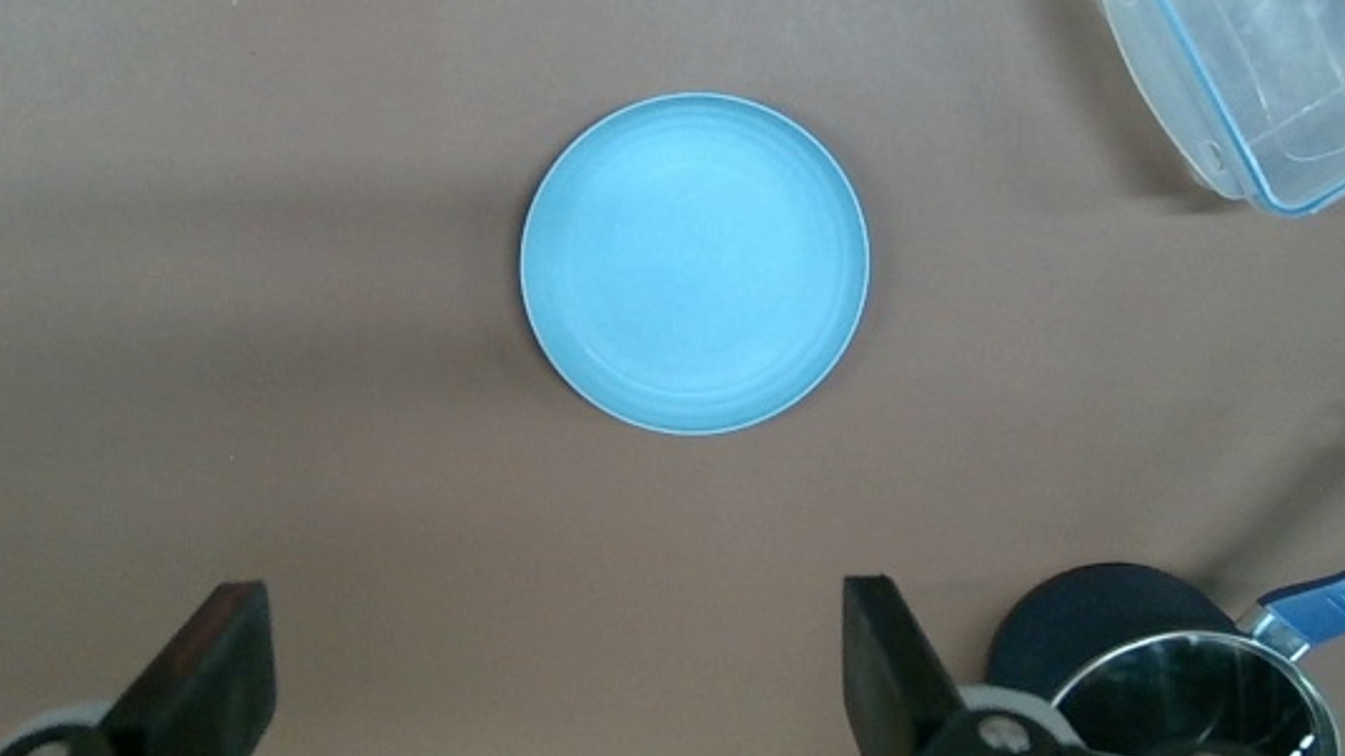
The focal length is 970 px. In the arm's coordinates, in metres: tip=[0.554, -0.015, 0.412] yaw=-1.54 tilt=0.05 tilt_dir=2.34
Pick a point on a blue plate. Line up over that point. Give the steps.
Blue plate: at (695, 271)
Where the gripper would land: (627, 233)
Gap right in the picture: about 0.039 m
Gap up in the picture: about -0.023 m
Picture right, in the arm's axes = (cos(yaw), sin(yaw)) = (cos(-1.54), sin(-1.54)) = (0.031, -1.000)
Picture up, in the arm's axes = (-sin(yaw), cos(yaw)) = (1.000, 0.031)
Move = gap right * picture right + gap up * picture up = 0.039 * (0.031, -1.000) + (-0.023) * (1.000, 0.031) = (-0.022, -0.040) m
Goal = tip + move = (0.554, -0.015) + (-0.022, -0.040) = (0.532, -0.055) m
Distance to move = sqrt((-0.022)^2 + (-0.040)^2) = 0.046 m
Already lined up (within 0.02 m)? 0.046 >= 0.02, so no
